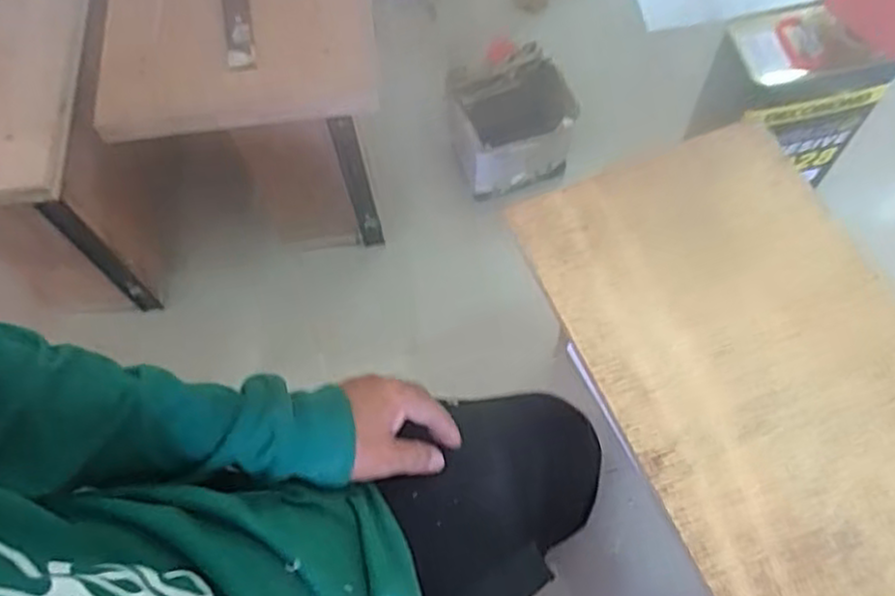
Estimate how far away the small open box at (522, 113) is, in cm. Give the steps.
Endpoints: (485, 65), (529, 187)
True size ≈ 16.0 cm
Size in pixels = √((529 − 485)² + (187 − 65)²) = 130 px
Focal length ≈ 740 px
Distance = focal length × true size / size in pixels = 740 × 16.0 / 130 = 91.1 cm
